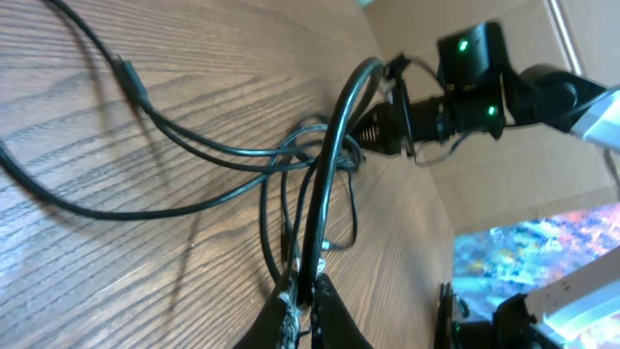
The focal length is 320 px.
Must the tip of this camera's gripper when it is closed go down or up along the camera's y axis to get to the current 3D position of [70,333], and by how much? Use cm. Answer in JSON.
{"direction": "down", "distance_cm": 3.8}

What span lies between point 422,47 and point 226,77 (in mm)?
856

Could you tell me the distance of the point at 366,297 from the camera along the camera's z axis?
0.386 m

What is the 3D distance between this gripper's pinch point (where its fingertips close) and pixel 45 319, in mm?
125

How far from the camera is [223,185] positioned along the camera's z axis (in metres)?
0.248

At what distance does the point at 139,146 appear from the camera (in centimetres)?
19.9

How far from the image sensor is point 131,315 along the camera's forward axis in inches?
6.44

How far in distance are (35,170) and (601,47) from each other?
115.4cm

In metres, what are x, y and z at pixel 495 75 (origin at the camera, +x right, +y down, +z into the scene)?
(0.213, -0.115, 0.359)

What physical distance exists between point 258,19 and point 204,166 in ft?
0.768

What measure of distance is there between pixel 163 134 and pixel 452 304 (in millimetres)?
615

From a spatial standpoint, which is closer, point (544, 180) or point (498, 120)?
point (498, 120)

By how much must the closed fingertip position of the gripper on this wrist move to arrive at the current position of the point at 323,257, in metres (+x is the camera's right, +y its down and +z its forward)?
(0.014, 0.053, 0.237)

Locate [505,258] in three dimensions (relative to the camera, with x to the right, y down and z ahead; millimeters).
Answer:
(637, 272, 1024)

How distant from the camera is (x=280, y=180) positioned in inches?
12.41

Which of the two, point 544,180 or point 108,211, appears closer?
point 108,211

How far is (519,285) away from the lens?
3.395 feet

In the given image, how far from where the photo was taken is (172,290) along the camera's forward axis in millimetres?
187

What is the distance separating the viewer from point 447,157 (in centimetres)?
101.7

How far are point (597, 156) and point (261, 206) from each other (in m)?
1.024

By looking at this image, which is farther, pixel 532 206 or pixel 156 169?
pixel 532 206

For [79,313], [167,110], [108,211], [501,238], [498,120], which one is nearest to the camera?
[79,313]

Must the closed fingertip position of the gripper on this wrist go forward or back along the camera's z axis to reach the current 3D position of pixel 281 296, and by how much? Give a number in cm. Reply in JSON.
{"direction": "back", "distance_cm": 2.1}

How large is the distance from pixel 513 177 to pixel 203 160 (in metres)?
0.997

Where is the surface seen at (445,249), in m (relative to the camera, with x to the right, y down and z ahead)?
(0.362, 0.200, 0.845)

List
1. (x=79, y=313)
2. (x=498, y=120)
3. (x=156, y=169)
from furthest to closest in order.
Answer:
(x=498, y=120)
(x=156, y=169)
(x=79, y=313)

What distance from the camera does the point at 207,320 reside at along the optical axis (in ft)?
0.653
